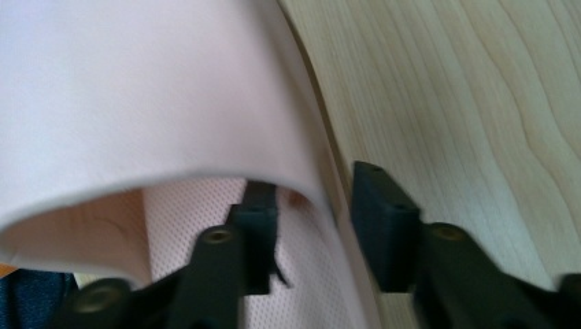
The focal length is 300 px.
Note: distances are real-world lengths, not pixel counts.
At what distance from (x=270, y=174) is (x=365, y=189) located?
33 mm

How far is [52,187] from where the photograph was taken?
0.201 ft

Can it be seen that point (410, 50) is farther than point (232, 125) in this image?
Yes

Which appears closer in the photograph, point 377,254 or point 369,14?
point 377,254

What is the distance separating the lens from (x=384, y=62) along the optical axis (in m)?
0.14

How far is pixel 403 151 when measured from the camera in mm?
137

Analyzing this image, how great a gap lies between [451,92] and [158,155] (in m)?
0.13

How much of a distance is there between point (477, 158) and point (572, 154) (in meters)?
0.04

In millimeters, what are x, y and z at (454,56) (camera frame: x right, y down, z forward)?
(74, -48, 134)

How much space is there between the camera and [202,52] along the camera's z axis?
0.08 metres

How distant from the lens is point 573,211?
0.13 m

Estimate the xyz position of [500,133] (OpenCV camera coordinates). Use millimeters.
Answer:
(95, -14, 134)

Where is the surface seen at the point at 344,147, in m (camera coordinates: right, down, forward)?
(0.025, -0.008, 0.139)

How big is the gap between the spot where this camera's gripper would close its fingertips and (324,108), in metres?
0.04

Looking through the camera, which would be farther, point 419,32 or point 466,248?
point 419,32

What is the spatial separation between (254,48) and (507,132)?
11.9 cm

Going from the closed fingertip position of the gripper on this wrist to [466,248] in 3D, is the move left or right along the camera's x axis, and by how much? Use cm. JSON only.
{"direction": "right", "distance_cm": 2.9}

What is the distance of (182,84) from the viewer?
7.7 cm

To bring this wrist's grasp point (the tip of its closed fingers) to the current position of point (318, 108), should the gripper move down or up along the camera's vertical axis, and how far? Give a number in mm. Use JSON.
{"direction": "up", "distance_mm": 32}

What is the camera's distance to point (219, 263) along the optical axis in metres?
0.06

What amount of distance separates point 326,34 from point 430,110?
0.194ft

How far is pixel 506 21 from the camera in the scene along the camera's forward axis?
0.430 ft

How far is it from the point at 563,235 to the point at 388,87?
0.10 meters

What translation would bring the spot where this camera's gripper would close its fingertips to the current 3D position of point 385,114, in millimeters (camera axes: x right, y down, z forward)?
(35, -29, 25)

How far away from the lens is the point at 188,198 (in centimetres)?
12.7
